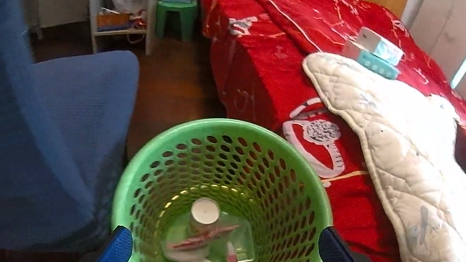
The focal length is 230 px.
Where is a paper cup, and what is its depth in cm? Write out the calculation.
Position in the image: (204, 213)
Edges: (204, 197), (204, 232)
Apparent size = 232 - 197 = 35 px
True size ≈ 6.6 cm
Distance from the camera = focal length * true size / apparent size = 230 * 6.6 / 35 = 43.4 cm
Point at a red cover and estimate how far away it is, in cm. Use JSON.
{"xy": [281, 44], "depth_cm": 56.5}
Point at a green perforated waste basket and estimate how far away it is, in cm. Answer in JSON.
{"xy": [224, 146], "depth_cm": 37.1}
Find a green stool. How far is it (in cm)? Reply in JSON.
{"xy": [188, 14], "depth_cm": 129.3}
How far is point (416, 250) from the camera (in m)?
0.19
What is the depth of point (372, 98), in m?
0.35
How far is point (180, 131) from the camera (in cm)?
30.6
